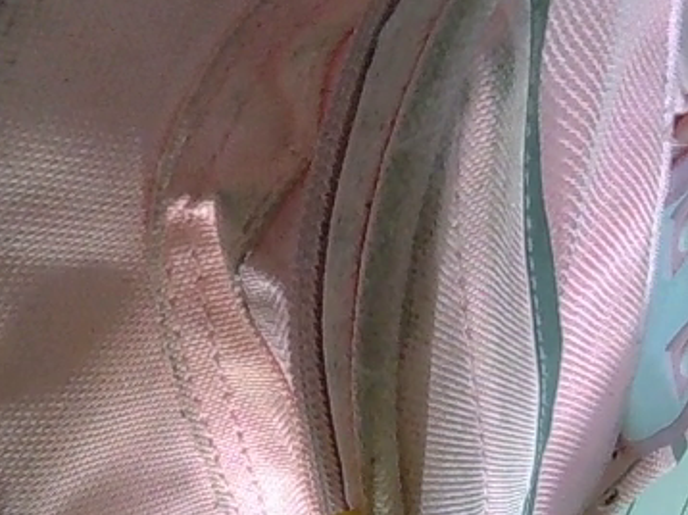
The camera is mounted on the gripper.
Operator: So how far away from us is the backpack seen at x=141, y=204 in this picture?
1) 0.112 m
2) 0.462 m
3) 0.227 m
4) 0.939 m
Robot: 1)
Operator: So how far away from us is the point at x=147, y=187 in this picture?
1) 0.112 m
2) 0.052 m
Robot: 1)
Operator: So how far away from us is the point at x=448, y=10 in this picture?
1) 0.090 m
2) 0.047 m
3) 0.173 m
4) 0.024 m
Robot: 1)
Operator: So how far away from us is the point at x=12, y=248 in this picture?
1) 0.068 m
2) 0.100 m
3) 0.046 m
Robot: 2)
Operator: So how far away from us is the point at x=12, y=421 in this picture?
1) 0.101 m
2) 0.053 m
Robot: 1)
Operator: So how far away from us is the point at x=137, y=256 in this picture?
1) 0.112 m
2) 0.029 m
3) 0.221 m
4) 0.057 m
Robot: 1)
